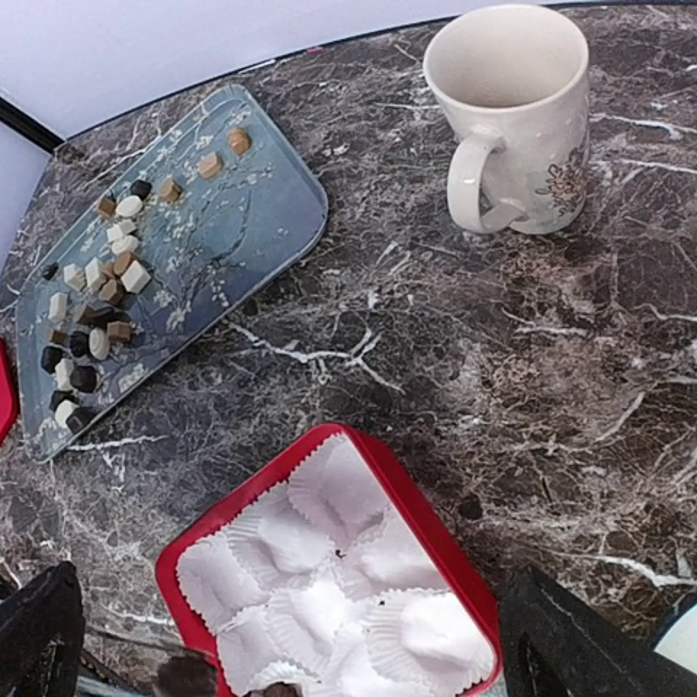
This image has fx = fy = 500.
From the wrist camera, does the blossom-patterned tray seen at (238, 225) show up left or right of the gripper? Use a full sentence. For alignment with the blossom-patterned tray seen at (238, 225), the direction of travel is left.
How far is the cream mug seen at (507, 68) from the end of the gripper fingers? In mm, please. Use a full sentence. From the end effector fingertips to the cream mug seen at (507, 68) it is 310 mm.
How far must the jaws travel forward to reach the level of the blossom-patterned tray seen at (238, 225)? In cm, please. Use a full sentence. The blossom-patterned tray seen at (238, 225) lies ahead of the gripper tips, along the gripper axis, by 41.2 cm.
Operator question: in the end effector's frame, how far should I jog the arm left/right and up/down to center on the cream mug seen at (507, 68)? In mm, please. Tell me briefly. Move 135 mm right and 134 mm up.
